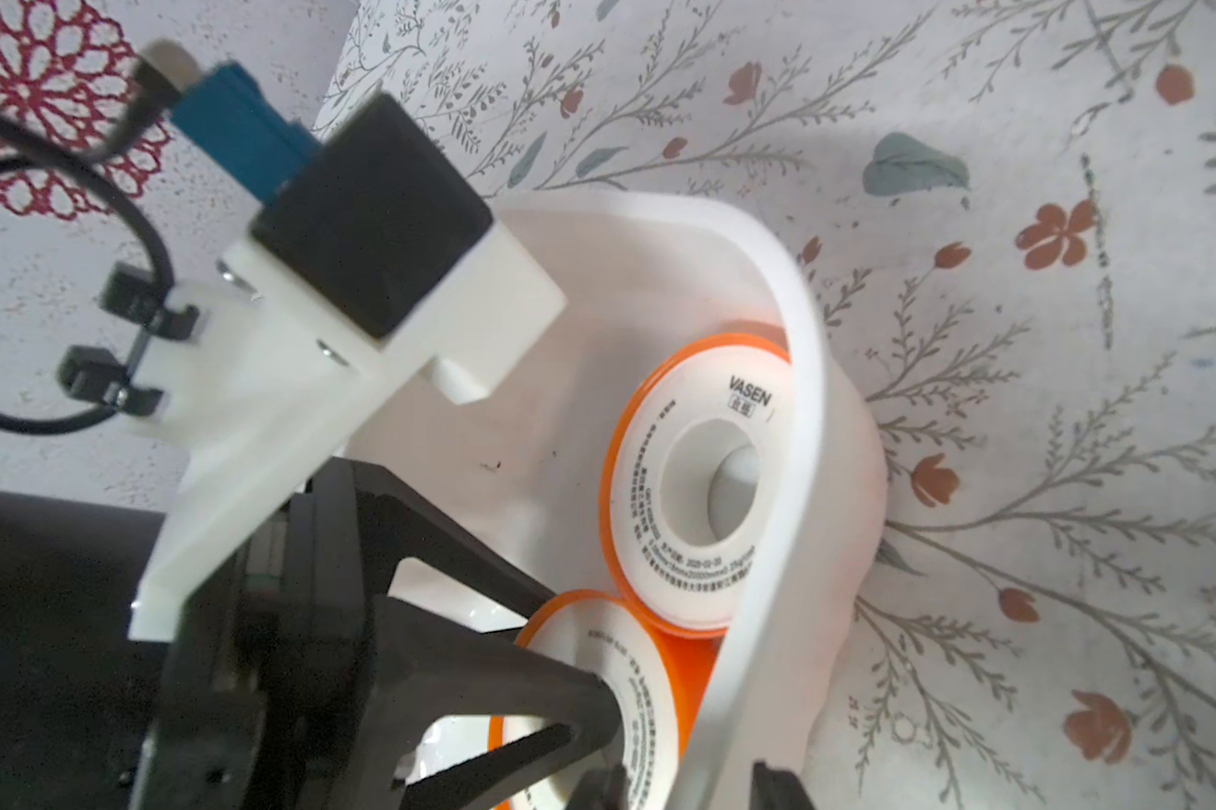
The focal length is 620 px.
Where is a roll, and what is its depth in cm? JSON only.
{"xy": [696, 454], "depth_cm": 17.2}
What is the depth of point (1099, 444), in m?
0.13
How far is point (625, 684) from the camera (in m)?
0.16
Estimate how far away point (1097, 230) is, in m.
0.14
